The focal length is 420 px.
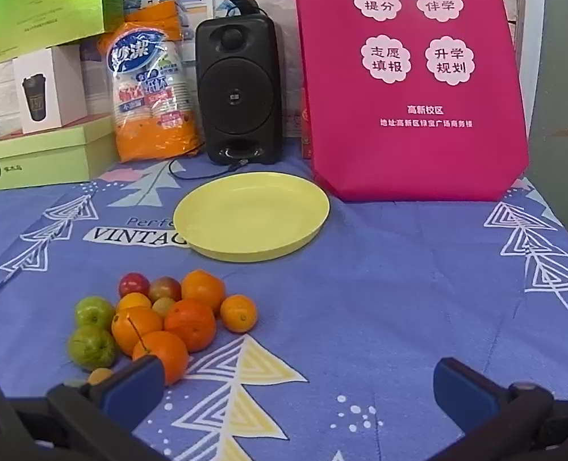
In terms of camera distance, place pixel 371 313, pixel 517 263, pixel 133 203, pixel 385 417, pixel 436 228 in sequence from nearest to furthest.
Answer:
pixel 385 417 < pixel 371 313 < pixel 517 263 < pixel 436 228 < pixel 133 203

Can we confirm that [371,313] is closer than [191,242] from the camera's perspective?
Yes

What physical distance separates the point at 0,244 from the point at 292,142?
19.80 inches

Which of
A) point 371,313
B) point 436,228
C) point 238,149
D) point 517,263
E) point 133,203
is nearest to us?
point 371,313

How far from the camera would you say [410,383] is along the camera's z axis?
0.917ft

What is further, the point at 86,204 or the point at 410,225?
the point at 86,204

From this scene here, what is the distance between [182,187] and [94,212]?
5.36 inches

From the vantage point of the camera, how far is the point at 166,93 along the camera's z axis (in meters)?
0.669

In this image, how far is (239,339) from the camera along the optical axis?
1.102 feet

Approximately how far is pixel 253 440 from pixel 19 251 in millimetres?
418

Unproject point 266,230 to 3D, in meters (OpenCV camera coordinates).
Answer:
(-0.021, 0.000, 0.492)

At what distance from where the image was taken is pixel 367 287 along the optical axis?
393 millimetres

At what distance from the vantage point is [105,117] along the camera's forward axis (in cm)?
68.0

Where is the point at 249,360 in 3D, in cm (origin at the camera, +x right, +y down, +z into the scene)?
(-2.7, 9.9, 31.1)

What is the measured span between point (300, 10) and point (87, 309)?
457 millimetres

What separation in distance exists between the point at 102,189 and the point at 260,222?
0.296m

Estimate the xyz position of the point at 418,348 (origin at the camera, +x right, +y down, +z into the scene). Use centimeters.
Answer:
(10.4, 9.1, 30.7)

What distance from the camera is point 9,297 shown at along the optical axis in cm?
39.7

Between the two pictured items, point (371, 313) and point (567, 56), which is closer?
point (371, 313)

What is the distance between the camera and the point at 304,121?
63.3cm

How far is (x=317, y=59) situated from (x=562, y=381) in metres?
0.459

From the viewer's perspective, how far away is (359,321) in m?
0.344

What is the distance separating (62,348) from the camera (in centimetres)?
33.1
